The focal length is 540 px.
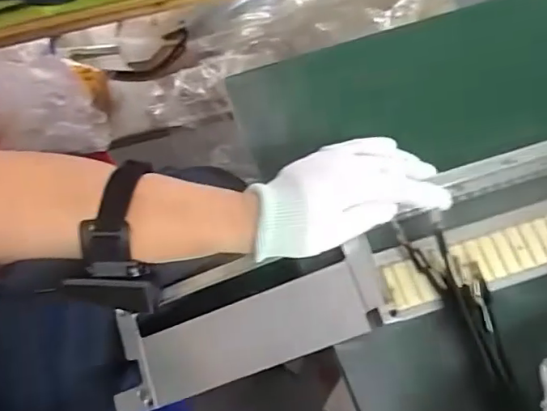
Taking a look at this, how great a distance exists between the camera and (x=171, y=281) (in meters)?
0.432

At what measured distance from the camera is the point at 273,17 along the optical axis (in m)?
0.631

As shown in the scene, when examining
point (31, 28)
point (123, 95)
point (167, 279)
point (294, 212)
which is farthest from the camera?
point (123, 95)

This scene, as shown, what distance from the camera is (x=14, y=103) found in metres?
0.772

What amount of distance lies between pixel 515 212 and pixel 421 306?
0.116m

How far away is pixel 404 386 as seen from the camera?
403mm

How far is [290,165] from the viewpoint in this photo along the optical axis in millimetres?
410

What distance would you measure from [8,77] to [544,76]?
68.9cm

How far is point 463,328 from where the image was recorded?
0.407m

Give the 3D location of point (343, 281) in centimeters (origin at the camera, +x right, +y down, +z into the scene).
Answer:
(5.3, 5.8, 40.6)

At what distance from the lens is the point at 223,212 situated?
1.288ft

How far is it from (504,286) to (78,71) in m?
0.699

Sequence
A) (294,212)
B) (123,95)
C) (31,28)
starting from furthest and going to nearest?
(123,95) > (31,28) > (294,212)

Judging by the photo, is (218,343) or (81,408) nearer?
(218,343)

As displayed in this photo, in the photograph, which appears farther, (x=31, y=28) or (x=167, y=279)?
(x=31, y=28)

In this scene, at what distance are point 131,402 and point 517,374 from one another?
0.289m

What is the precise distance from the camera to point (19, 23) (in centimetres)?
49.1

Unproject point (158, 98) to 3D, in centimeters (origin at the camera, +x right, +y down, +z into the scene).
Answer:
(-18.4, -17.0, 86.9)

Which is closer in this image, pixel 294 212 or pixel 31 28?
pixel 294 212

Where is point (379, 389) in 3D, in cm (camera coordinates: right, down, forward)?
(8.1, 14.0, 40.3)

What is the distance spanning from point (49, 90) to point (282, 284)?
1.726 ft

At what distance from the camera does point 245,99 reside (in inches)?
18.87

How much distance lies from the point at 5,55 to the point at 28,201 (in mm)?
472
